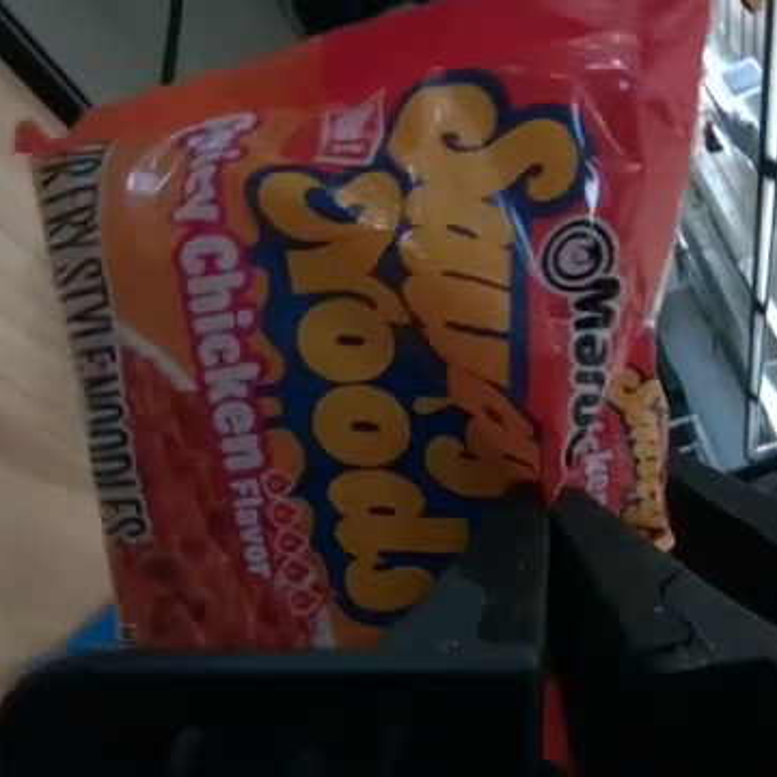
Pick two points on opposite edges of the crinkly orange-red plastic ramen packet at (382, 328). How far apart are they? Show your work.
Physical size: about 9.8 cm
Edge pixels: (83, 393), (665, 267)
Size in pixels = sqrt((665 - 83)^2 + (393 - 267)^2) = 595 px
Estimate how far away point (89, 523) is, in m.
0.397
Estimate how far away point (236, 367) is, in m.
0.110
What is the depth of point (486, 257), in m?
0.102
